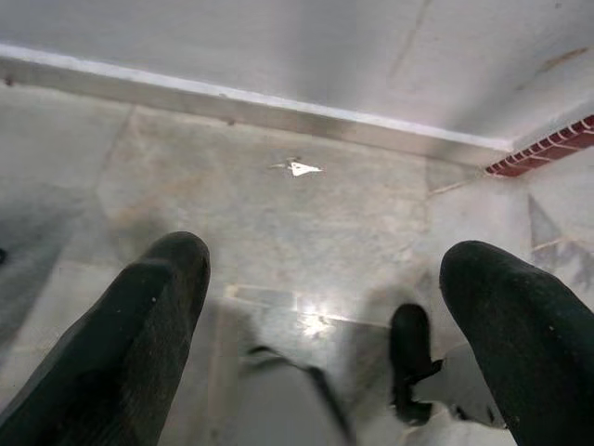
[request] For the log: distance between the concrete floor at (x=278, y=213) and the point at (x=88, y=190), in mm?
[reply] Roughly 331 millimetres in a straight line.
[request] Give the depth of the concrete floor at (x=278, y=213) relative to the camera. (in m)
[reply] Maybe 0.677 metres.
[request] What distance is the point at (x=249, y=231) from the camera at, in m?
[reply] Roughly 0.666 metres.
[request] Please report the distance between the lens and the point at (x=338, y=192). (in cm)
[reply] It's roughly 69.4 centimetres from the lens.
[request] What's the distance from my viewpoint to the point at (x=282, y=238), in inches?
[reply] Somewhere near 26.4 inches.
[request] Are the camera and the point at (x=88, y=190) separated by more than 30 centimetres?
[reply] yes
